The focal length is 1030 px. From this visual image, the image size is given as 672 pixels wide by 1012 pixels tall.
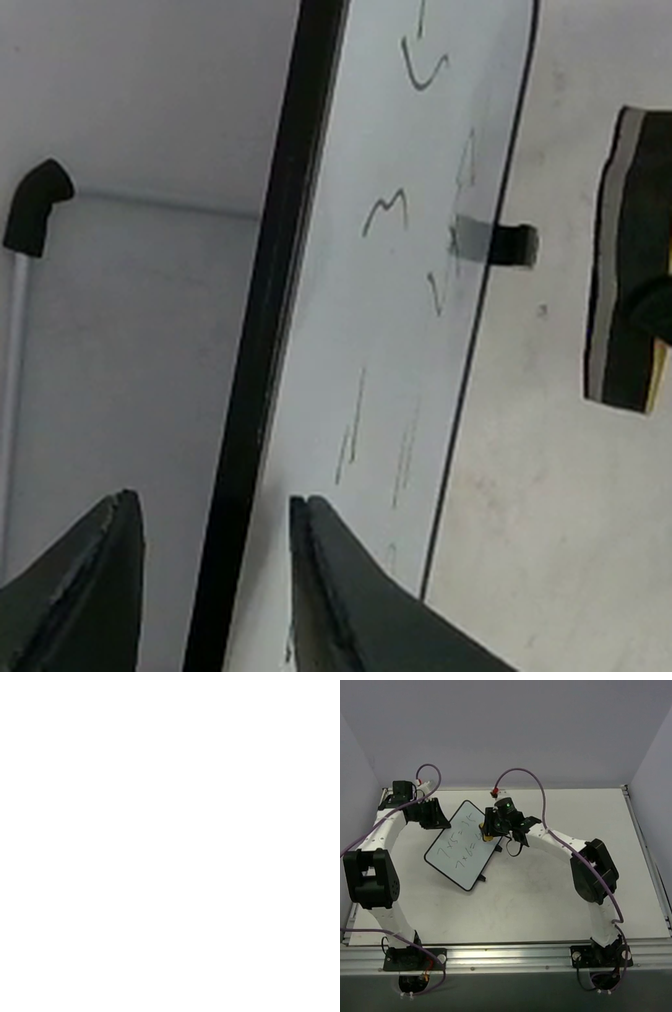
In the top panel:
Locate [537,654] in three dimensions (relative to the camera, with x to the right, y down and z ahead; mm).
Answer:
(82, 130, 417)

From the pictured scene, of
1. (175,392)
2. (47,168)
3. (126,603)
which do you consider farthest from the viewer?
(175,392)

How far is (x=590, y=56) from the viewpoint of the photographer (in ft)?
1.267

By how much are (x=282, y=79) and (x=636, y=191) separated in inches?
4.99

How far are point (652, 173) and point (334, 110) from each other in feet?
0.318

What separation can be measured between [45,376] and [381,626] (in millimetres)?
201

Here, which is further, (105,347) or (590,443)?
(590,443)

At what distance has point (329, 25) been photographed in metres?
0.142

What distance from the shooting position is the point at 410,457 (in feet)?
0.846

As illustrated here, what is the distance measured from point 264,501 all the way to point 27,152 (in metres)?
0.156

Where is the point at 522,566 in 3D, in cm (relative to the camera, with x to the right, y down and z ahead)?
(7.3, 9.1, 40.4)

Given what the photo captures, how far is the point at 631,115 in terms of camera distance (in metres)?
0.226

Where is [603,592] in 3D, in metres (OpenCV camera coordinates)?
(0.112, 0.109, 0.436)

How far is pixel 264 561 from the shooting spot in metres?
0.151

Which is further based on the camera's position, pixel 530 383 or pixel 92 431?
pixel 530 383

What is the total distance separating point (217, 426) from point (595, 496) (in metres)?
0.186

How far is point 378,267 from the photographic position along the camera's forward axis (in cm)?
19.0

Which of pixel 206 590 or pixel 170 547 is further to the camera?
pixel 170 547

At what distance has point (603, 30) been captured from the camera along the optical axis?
38.9cm

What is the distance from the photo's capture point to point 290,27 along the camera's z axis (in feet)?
1.011

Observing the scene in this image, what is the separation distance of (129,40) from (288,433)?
165mm

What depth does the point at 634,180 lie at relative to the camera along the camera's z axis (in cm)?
22.0

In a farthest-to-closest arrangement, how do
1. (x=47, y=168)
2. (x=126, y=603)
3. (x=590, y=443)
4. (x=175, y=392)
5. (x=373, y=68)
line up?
(x=590, y=443) > (x=175, y=392) > (x=47, y=168) > (x=373, y=68) > (x=126, y=603)
